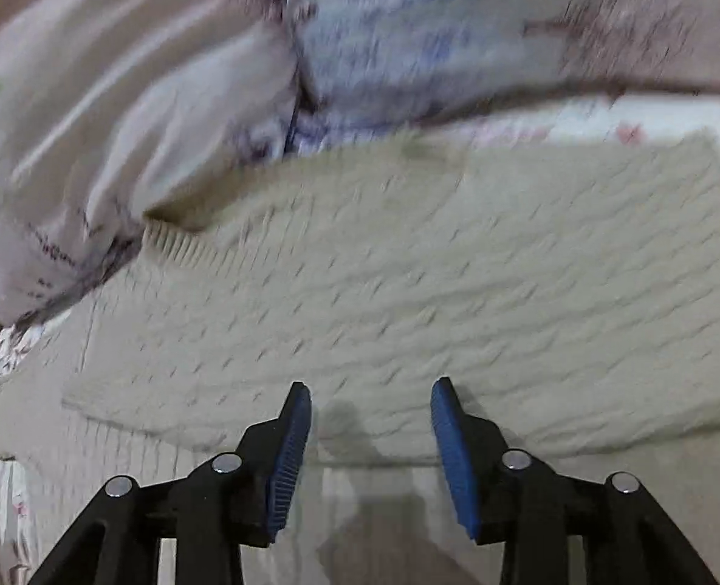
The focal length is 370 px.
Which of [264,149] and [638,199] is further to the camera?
[264,149]

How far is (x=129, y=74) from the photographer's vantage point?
18.6 cm

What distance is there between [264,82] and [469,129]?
0.144 meters

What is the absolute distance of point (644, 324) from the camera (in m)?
0.111

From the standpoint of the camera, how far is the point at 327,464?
0.137m

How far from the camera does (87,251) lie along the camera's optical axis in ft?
0.867

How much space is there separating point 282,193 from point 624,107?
25.3 cm

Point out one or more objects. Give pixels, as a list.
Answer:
- cream cable-knit sweater [433, 290]

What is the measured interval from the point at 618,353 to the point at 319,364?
0.124 m

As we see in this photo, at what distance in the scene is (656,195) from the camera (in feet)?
0.440

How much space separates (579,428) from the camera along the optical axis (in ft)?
0.340

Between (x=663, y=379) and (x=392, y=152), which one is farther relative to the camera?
(x=392, y=152)

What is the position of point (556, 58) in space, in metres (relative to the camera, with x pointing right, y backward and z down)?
(0.131, -0.192, -0.161)

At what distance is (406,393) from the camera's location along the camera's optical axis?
0.140m

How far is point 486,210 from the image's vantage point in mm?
175

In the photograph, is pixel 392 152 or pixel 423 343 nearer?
pixel 423 343

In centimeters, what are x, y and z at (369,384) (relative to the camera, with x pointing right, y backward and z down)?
(0.4, -14.9, 3.7)

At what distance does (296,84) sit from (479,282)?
199 mm
